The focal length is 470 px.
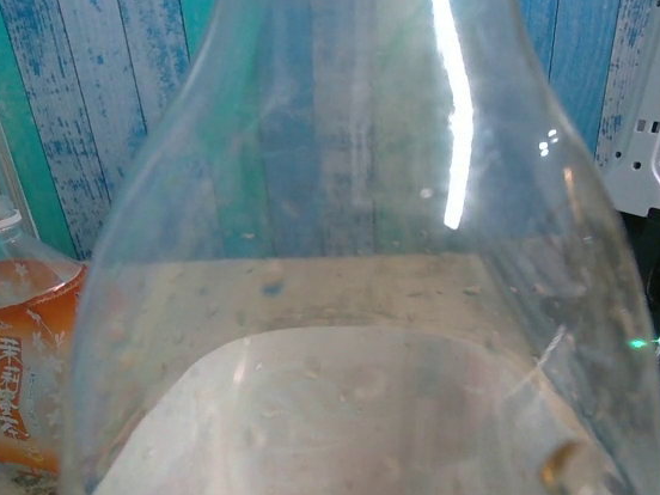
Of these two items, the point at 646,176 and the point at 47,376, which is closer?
the point at 47,376

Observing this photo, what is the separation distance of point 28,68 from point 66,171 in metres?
0.147

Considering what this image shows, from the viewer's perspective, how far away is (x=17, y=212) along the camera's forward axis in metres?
0.300

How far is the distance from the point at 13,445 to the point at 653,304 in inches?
19.05

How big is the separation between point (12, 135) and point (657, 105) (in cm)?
80.3

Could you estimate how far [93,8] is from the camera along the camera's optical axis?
24.57 inches

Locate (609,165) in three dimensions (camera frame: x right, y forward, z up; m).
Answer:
(0.229, 0.370, 0.067)

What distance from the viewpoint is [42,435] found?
0.313 metres

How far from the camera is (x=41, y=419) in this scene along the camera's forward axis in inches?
12.11

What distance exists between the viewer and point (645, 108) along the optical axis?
0.335m

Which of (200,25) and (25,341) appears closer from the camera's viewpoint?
(25,341)

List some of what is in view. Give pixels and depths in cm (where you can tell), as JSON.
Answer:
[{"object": "slim bottle", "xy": [360, 321]}, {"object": "orange-label bottle", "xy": [13, 368], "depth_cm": 31.1}]

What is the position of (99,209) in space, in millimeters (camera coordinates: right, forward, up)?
(-359, 741, 59)

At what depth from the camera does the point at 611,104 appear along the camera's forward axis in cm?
65.2

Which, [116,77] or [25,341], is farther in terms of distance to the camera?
[116,77]

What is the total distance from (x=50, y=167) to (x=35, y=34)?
0.611 feet

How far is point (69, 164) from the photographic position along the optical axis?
0.715 meters

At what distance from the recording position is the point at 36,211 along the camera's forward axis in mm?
750
